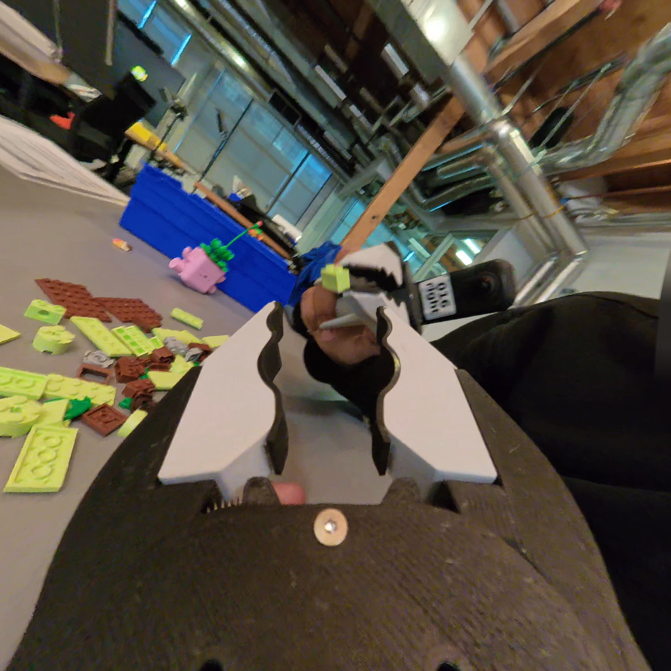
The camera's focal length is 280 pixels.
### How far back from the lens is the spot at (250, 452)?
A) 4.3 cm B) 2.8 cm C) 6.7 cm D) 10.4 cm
C) 6.7 cm

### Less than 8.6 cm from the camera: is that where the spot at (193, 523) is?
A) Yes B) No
A) Yes

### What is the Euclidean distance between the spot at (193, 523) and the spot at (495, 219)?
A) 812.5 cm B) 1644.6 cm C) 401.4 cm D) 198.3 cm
C) 401.4 cm

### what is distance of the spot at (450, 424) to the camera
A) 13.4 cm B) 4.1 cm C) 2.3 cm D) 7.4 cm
D) 7.4 cm

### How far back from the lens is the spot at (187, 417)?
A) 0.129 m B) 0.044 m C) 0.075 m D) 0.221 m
C) 0.075 m

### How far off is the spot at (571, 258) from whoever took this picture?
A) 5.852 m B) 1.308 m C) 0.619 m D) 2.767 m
D) 2.767 m

